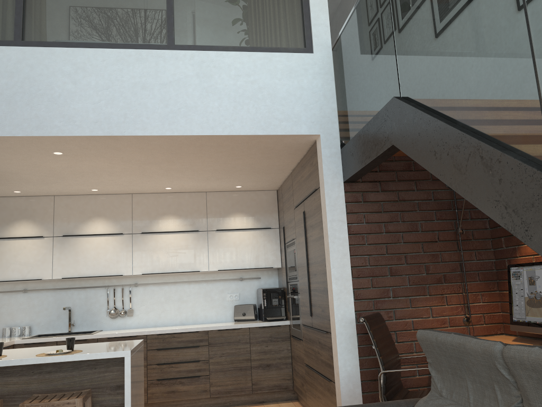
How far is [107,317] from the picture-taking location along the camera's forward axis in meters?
5.50

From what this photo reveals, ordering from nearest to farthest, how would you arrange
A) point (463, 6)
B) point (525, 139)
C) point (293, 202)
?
point (525, 139), point (463, 6), point (293, 202)

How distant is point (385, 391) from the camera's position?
9.75ft

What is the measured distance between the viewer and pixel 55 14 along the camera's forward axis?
365 centimetres

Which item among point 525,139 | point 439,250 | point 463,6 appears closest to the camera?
point 525,139

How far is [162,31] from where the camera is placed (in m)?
3.76

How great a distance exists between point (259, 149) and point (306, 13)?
47.5 inches

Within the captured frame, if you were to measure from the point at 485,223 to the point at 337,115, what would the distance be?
150 cm

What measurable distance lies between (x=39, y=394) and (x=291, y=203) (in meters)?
2.82

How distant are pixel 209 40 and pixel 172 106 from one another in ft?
2.19

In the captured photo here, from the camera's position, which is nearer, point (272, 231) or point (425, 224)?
point (425, 224)

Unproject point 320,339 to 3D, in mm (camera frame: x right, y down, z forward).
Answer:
(414, 1141, 3930)

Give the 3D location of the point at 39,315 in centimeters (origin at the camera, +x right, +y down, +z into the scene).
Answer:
(-266, 129, 540)

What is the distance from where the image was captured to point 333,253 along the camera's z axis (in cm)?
359

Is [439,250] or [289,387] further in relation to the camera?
[289,387]

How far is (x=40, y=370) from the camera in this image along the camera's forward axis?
3334 millimetres

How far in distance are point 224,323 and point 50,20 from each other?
11.5ft

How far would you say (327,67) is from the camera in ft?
12.7

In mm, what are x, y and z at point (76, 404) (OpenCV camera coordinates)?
(-1229, 1269, 2965)

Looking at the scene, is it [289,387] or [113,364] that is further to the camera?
[289,387]

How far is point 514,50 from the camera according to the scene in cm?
177

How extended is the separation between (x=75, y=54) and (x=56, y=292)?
3.06 metres

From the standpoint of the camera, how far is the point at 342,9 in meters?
7.35
